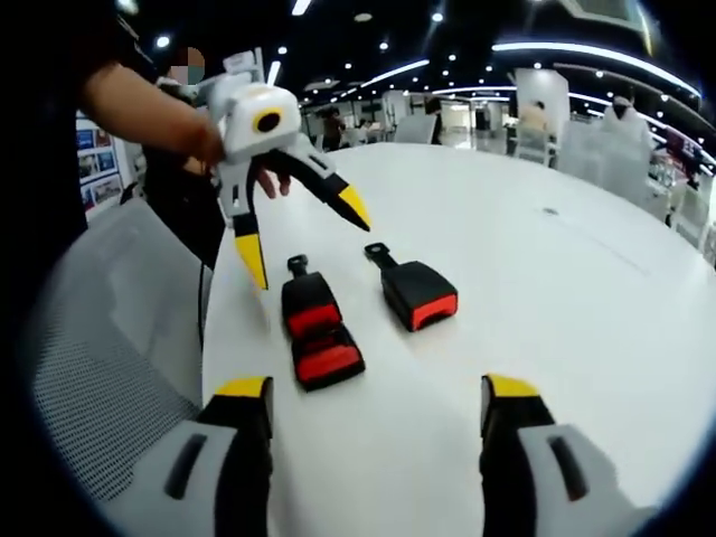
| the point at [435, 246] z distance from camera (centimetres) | 30.4 |
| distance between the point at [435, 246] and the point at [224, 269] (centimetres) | 33.0 |
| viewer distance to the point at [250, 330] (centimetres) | 22.3 |
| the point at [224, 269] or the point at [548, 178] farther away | point at [548, 178] |
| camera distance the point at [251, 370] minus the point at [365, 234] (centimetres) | -17.7 |
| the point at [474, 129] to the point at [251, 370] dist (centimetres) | 614.6 |
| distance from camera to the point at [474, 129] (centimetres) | 440.6 |
